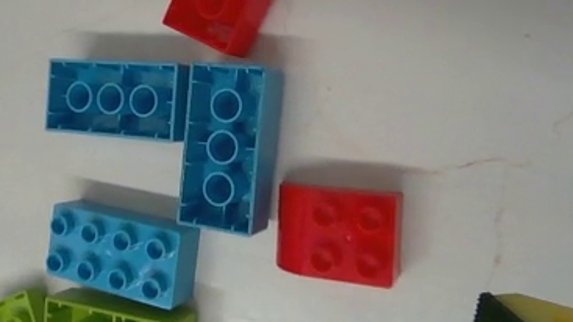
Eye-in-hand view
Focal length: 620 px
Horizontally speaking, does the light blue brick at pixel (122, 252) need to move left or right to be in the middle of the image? Right.
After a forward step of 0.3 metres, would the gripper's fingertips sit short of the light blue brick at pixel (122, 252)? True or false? False.
